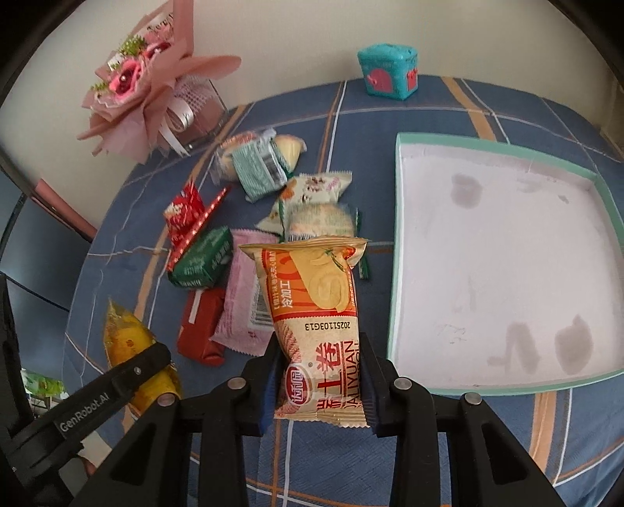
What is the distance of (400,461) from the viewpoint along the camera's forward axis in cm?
4.6

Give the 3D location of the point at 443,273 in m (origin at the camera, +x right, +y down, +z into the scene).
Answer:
(0.099, 0.000, 0.168)

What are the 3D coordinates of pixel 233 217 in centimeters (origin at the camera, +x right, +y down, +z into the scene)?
(-9.7, -6.6, 26.4)

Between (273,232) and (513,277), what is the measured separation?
0.215 metres

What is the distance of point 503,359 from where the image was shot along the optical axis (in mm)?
127

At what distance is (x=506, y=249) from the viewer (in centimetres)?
15.7

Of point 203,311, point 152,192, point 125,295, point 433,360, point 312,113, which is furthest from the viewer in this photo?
point 152,192

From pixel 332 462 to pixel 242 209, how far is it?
26.8cm

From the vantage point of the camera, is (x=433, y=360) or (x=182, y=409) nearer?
(x=182, y=409)

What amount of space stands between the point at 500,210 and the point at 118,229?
631 millimetres

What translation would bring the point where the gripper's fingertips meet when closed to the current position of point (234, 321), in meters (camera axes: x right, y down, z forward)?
(-0.059, -0.003, 0.031)

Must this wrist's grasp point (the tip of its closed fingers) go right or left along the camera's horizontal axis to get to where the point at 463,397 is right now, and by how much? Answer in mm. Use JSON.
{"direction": "right", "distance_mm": 51}

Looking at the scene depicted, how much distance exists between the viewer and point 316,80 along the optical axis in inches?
14.66

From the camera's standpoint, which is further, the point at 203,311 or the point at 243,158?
the point at 243,158

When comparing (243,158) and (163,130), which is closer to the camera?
(243,158)

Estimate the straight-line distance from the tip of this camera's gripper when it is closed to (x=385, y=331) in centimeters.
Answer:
6.3

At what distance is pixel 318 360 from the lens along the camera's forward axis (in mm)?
91

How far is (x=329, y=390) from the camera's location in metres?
0.089

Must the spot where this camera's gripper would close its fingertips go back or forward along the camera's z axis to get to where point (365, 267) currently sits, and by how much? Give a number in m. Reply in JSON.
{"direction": "forward", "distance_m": 0.060}

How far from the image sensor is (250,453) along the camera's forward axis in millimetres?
149

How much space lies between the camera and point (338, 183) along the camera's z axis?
21.9cm

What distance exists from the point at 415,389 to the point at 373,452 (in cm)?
10.3

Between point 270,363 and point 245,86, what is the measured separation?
55.9 cm

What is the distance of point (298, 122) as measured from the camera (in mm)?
313

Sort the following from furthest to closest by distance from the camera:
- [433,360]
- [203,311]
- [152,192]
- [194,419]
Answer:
1. [152,192]
2. [203,311]
3. [433,360]
4. [194,419]

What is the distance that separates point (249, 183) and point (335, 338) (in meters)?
0.211

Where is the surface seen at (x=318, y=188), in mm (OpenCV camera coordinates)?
(2, -81, 217)
